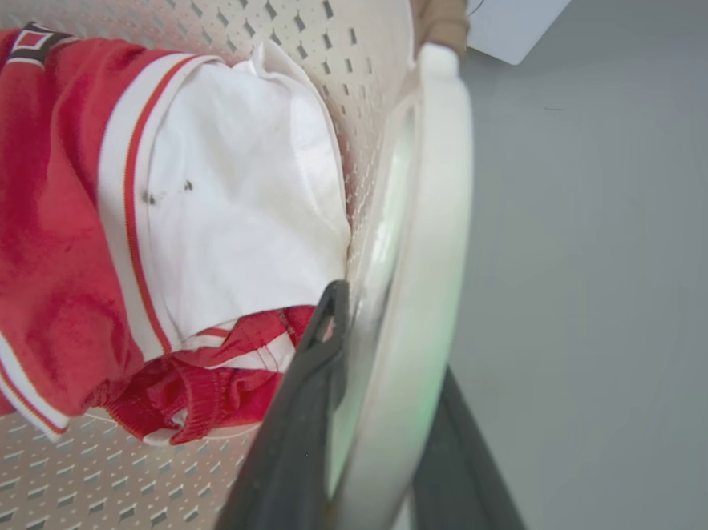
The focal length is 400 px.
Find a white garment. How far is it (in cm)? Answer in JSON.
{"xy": [244, 195], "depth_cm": 15.8}
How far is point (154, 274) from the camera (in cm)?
15.3
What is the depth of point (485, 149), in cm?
39.1
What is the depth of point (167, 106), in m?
0.153
